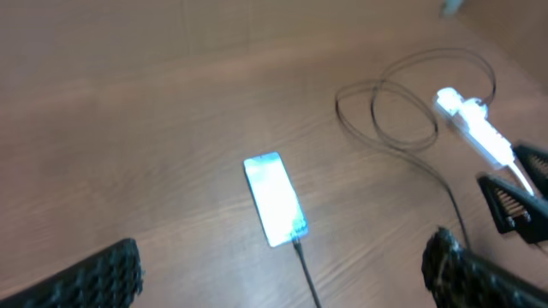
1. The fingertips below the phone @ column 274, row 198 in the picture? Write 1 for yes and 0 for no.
1
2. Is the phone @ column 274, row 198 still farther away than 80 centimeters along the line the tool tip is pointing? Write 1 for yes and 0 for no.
0
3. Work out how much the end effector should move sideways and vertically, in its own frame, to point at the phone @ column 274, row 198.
left: 0.1 centimeters, then down: 22.3 centimeters
